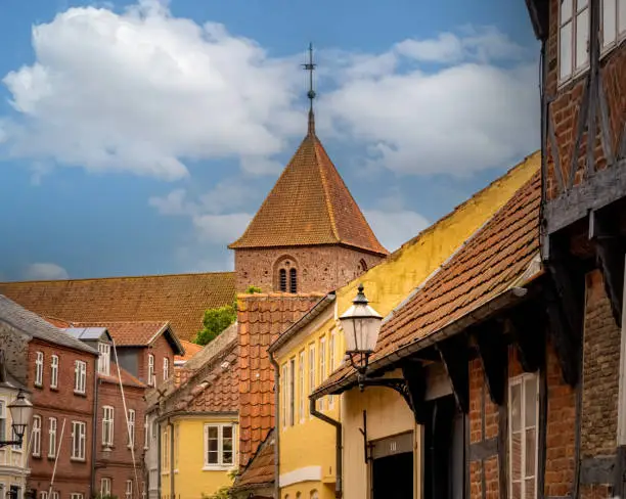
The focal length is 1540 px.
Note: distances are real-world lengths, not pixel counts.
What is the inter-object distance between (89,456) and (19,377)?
311 inches

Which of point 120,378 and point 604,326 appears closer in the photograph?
point 604,326

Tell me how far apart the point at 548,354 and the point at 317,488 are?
12155mm

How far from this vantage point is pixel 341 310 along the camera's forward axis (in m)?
21.3

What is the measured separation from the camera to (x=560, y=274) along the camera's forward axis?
1083cm

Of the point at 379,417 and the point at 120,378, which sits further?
the point at 120,378

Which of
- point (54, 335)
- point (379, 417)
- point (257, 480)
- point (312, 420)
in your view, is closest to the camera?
point (379, 417)

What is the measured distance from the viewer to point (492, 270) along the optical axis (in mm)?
14336

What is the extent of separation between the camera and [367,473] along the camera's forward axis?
1908 cm

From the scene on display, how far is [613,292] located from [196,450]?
133ft

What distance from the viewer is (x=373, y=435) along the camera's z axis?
61.4ft

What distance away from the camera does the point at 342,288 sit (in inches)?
832

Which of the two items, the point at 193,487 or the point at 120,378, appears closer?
the point at 193,487

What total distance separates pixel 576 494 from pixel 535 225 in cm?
388

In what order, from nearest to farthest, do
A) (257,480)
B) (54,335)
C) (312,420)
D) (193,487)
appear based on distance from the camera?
1. (312,420)
2. (257,480)
3. (193,487)
4. (54,335)

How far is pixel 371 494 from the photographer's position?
18797mm

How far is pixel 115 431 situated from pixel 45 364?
29.2 feet

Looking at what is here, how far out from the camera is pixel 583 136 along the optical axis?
10477 millimetres

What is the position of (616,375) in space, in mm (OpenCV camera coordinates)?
(1950, 812, 9883)

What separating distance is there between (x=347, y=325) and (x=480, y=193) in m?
4.62

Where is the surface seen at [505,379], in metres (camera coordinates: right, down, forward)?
(1.59, 1.07, 12.66)

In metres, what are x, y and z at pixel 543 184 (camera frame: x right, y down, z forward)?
(1.72, -0.49, 11.49)

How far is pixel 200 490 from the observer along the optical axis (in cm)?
4928
